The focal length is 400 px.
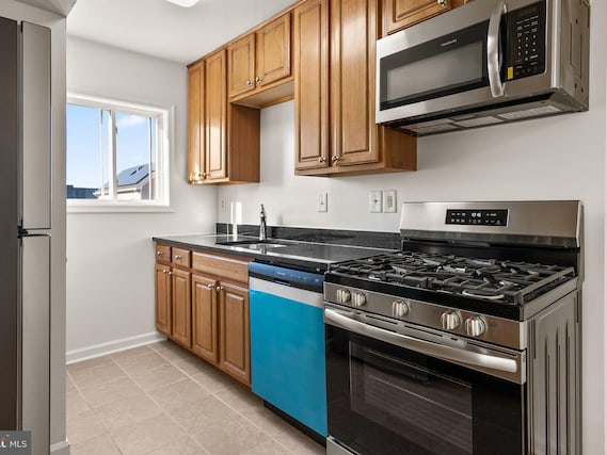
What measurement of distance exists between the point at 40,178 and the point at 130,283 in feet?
7.41

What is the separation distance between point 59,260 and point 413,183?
169 centimetres

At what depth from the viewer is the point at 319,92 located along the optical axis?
220cm

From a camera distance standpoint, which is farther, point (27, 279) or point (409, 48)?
point (409, 48)

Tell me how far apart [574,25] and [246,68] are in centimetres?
196

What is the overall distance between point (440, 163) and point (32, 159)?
172cm

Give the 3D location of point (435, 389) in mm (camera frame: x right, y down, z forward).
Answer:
(429, 527, 1301)

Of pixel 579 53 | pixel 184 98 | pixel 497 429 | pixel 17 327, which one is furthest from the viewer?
pixel 184 98

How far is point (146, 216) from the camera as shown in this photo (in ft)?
10.9

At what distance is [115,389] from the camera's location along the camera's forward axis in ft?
8.14

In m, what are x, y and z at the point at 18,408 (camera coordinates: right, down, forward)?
(-0.69, 0.44, 0.96)

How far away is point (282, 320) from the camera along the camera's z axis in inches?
77.0

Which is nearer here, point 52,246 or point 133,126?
point 52,246

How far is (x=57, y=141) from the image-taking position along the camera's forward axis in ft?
5.00

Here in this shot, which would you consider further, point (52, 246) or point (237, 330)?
point (237, 330)

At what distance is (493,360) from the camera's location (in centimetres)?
114

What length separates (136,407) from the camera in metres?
2.25

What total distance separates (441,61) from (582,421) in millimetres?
1512

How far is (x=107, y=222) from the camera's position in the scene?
3.12m

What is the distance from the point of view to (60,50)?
1545 millimetres

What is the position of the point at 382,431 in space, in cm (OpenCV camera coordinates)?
(29, 75, 147)

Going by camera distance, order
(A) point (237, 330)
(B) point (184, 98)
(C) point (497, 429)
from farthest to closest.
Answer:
(B) point (184, 98) → (A) point (237, 330) → (C) point (497, 429)

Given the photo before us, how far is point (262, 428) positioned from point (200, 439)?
1.02 ft
